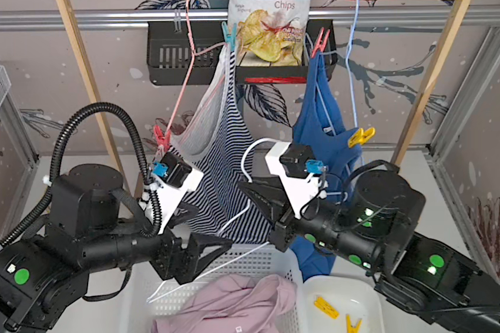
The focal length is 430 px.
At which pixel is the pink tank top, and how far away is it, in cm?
(236, 316), 86.1 cm
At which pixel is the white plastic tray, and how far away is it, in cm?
(342, 317), 91.8 cm
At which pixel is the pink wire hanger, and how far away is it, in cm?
(191, 58), 69.7 cm
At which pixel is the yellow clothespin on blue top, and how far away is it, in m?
(361, 138), 0.642 m
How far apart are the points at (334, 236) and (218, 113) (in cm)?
43.3
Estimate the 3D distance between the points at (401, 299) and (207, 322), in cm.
47.4
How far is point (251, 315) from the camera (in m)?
0.86
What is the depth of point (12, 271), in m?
0.42
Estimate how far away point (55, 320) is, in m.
0.44
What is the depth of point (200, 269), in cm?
54.0
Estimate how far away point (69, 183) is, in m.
0.43
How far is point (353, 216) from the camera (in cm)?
45.8
